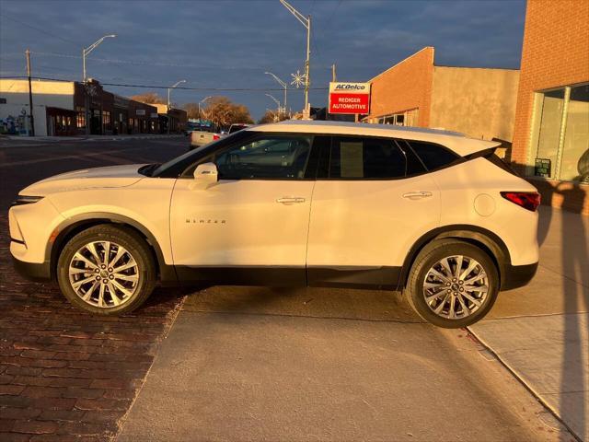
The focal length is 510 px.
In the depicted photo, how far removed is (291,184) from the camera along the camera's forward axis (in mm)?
4562

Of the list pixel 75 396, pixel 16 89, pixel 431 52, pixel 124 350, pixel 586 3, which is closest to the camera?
pixel 75 396

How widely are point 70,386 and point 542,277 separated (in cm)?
554

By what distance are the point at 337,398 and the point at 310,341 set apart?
0.91 m

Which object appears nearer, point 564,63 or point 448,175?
point 448,175

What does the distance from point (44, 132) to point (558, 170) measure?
5649 cm

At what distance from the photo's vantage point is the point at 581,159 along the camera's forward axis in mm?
11445

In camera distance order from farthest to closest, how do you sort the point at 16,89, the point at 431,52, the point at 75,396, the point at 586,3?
the point at 16,89 > the point at 431,52 > the point at 586,3 > the point at 75,396

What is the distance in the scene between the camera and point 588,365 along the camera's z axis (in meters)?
4.07

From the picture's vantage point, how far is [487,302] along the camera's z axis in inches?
184

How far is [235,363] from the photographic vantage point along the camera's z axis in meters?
3.91

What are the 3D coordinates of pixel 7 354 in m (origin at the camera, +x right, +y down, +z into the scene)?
(-2.19, 1.02, 3.88)

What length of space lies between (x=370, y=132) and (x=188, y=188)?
1.77 m

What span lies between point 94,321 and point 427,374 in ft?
9.60

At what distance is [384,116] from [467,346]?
24505 millimetres

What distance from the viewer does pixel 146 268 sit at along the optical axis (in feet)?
15.0

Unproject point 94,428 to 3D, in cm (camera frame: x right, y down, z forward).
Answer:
(-120, 124, 303)

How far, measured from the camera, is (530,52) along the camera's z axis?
13.0m

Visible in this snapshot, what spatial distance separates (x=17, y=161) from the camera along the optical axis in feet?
64.2

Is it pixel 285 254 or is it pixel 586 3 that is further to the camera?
pixel 586 3

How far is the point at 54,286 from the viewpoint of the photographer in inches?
215

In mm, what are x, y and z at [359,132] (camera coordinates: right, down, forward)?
(610, -835, 4773)

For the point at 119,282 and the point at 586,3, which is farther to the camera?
the point at 586,3
